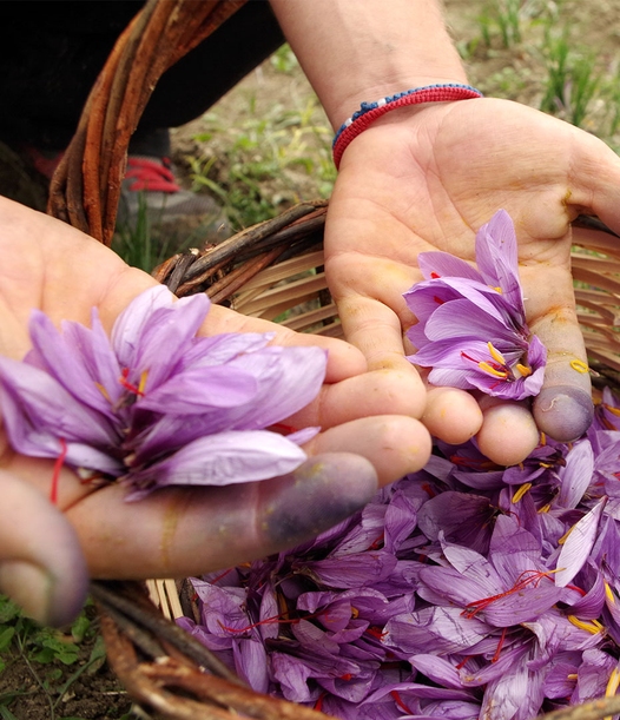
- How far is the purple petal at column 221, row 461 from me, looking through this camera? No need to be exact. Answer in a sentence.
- The camera is 29cm from the purple petal at column 221, row 461.
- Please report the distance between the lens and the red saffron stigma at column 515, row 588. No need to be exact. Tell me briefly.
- Estimated at 37cm.
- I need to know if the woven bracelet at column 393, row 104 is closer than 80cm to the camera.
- Yes
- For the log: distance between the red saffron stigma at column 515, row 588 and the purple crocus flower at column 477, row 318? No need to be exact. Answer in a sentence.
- They're about 9cm apart.
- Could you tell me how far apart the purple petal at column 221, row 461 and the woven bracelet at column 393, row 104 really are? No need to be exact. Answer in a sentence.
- My estimate is 20cm.
